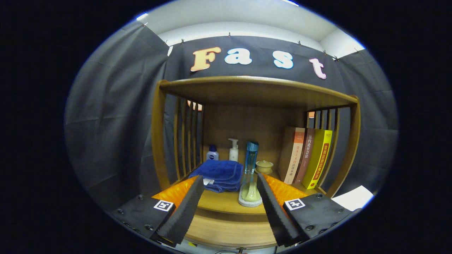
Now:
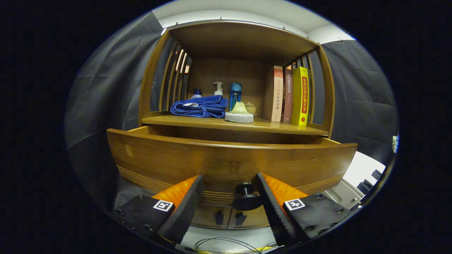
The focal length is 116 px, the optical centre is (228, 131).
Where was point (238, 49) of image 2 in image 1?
[255, 101]
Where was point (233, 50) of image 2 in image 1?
[249, 101]
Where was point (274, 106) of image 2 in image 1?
[288, 172]
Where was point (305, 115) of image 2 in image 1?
[315, 181]
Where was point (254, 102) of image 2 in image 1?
[270, 158]
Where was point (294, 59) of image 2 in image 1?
[320, 108]
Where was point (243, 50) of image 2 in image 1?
[261, 101]
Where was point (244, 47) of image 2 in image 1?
[262, 100]
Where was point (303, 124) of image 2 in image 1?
[311, 188]
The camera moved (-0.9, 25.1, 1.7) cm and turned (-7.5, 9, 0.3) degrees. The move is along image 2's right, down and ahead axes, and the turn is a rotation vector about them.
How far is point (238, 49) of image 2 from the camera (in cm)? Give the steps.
Same point in image 1: (255, 101)
Lens distortion: too large to triangulate
Estimated depth ≈ 41.1 cm
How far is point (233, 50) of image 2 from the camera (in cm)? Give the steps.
Same point in image 1: (249, 101)
Lens distortion: too large to triangulate
Estimated depth ≈ 42.5 cm
